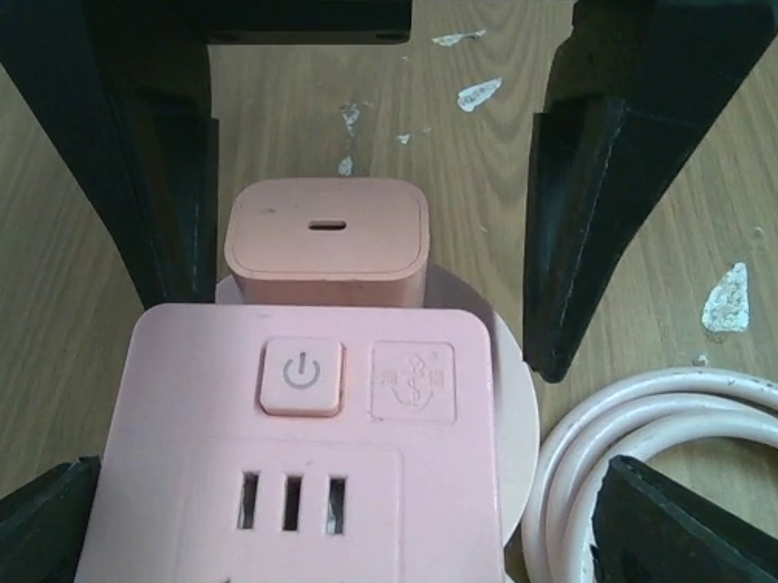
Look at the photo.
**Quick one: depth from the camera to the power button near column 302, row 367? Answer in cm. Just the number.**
9.4

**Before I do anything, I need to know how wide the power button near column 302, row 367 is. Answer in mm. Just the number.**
12

